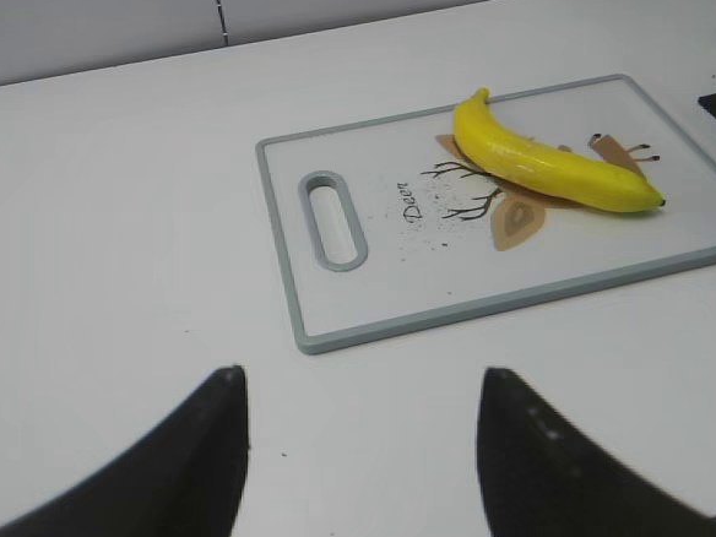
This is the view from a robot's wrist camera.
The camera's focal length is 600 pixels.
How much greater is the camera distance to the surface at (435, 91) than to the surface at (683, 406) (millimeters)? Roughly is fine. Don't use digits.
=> two hundred twenty-one millimetres
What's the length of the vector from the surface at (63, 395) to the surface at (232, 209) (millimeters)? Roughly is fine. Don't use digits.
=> one hundred ninety-one millimetres
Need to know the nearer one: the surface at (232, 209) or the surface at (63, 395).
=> the surface at (63, 395)
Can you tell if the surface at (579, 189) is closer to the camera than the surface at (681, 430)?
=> no
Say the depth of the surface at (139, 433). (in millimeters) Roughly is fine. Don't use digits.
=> three hundred seventy-seven millimetres
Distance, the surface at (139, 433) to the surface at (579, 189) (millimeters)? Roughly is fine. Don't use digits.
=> three hundred fifty-three millimetres
